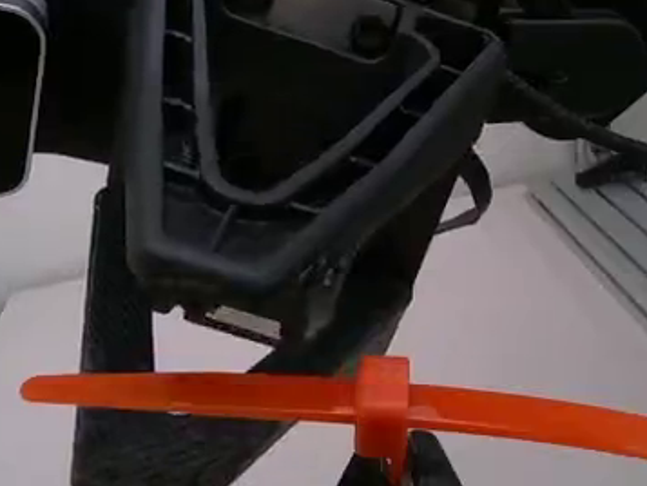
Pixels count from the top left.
depth of pixel (540, 46)
20.8 centimeters

depth of pixel (457, 102)
11.4 centimeters

depth of pixel (336, 249)
9.2 centimeters

depth of pixel (408, 68)
12.1 centimeters

depth of pixel (415, 398)
8.5 centimeters

depth of pixel (615, 285)
70.2 centimeters

